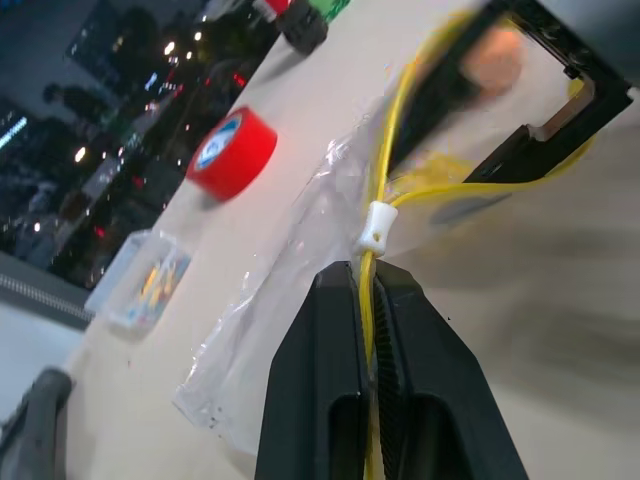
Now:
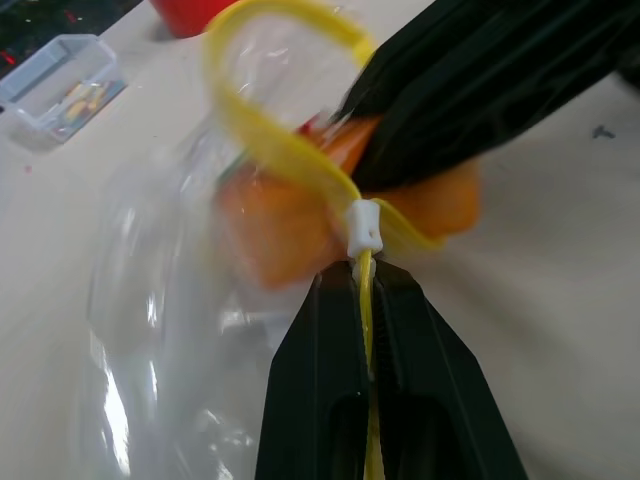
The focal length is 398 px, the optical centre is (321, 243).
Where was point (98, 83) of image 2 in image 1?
[168, 265]
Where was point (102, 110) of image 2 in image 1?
[176, 289]
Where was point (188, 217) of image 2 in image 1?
hidden
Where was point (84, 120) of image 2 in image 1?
[163, 303]
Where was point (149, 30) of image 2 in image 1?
[197, 202]
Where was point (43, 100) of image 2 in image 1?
[129, 292]
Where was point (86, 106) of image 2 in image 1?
[162, 290]
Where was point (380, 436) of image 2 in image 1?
on the gripper
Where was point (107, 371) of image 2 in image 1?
out of view
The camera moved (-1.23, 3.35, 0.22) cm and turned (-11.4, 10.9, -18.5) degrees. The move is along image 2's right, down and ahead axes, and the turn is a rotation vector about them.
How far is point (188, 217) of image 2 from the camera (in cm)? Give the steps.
In image 1: hidden, so can't triangulate
Depth by eye ≈ 21.0 cm
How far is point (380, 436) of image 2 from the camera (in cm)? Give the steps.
In image 1: it moves with the camera, so can't triangulate
Depth by eye ≈ 6.9 cm
